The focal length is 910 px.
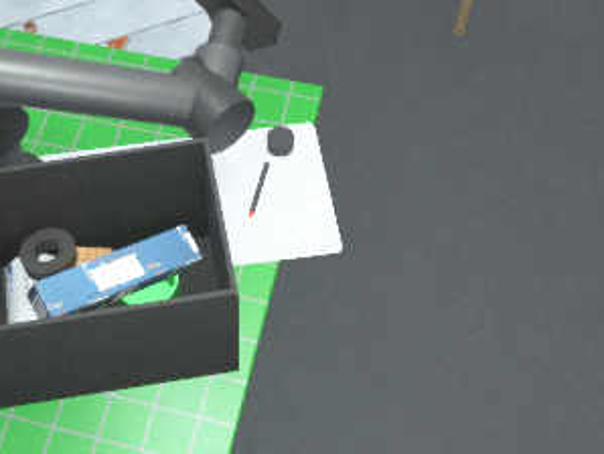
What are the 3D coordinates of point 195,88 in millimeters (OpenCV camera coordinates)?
(-125, -163, 1063)

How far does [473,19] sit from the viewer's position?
259.5 centimetres

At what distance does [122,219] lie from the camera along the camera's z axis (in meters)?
1.134

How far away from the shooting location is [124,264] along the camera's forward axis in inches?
39.90

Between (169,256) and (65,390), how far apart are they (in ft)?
0.685

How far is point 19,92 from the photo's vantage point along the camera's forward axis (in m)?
0.981

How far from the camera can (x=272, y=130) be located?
4.213 ft

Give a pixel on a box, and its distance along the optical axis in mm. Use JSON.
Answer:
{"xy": [114, 274], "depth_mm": 1002}

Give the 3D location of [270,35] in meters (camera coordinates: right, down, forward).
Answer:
(-0.041, -0.246, 1.176)

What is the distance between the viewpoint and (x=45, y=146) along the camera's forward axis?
1.277 metres

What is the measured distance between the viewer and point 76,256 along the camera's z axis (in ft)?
3.458

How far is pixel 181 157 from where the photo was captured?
3.425 ft
